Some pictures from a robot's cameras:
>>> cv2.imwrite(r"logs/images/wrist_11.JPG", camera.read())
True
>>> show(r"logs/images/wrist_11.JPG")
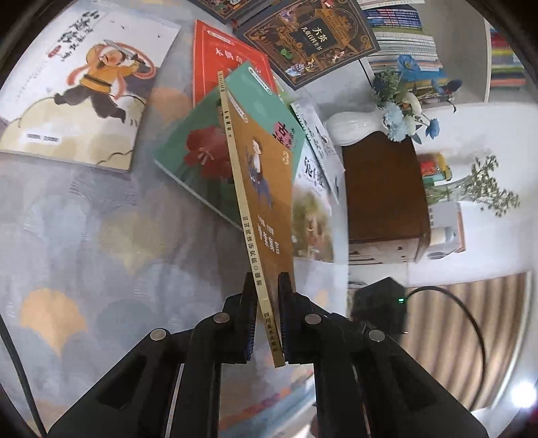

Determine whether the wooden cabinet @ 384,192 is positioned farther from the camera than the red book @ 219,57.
yes
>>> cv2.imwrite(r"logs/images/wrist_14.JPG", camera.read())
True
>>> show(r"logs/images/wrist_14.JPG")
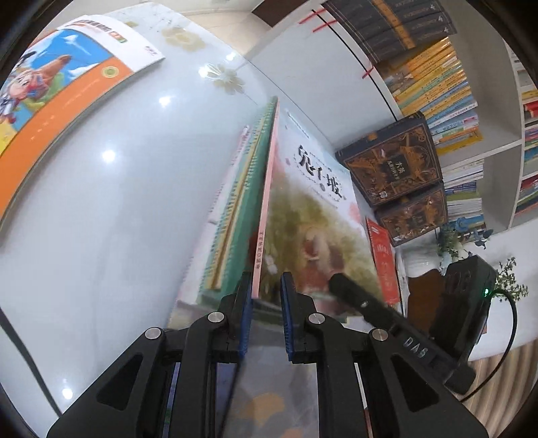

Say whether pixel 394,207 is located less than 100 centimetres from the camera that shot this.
yes
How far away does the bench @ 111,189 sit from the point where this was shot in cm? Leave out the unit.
12.9
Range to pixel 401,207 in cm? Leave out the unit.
48.8
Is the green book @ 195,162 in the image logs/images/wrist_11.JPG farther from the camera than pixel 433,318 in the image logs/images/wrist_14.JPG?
no
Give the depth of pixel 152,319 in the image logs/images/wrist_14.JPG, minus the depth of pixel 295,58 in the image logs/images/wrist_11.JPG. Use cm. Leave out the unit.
-18.3
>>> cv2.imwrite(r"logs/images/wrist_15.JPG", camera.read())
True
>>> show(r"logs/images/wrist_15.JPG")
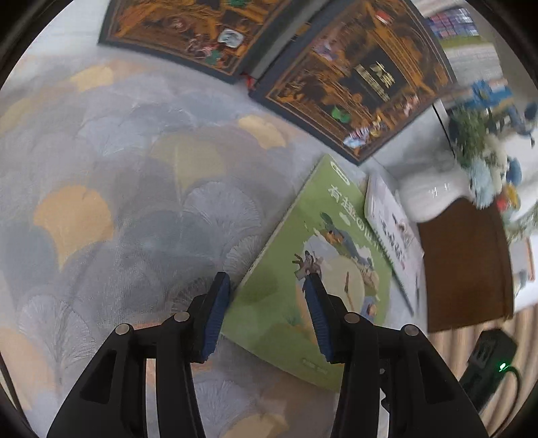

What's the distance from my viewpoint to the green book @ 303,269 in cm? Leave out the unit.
15.1
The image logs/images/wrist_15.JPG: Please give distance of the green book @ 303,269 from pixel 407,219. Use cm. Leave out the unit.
32.2
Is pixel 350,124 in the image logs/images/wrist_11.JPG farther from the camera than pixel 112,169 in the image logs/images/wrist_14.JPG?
yes
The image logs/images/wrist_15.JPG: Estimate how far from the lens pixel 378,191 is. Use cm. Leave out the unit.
29.0
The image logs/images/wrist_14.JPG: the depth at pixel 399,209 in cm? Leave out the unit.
49.3
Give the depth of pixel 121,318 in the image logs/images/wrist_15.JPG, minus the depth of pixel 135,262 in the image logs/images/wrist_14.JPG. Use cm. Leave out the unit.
-5.0
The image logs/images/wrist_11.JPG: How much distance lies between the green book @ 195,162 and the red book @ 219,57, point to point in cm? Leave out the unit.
17.8
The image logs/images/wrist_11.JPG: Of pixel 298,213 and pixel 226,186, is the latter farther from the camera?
no
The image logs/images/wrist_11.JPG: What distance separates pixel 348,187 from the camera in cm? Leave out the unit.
56.8
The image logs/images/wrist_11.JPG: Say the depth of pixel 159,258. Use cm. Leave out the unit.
14.7
